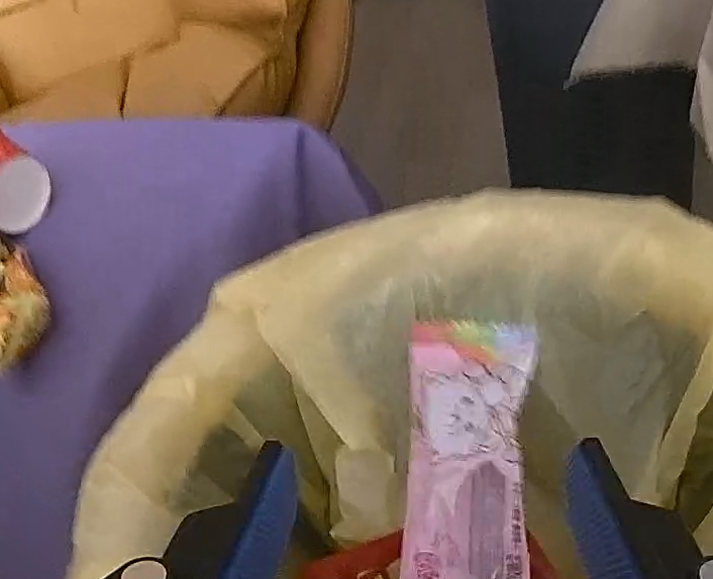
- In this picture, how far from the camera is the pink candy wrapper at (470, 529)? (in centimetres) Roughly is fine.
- Around 16cm.
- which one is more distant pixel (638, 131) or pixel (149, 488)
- Pixel (638, 131).
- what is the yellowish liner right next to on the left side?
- a table with a purple cover
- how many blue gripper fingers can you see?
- there are two blue gripper fingers.
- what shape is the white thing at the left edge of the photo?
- round, like a disc
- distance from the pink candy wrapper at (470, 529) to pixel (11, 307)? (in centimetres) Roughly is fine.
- Around 23cm.
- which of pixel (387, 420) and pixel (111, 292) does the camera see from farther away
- Pixel (111, 292).
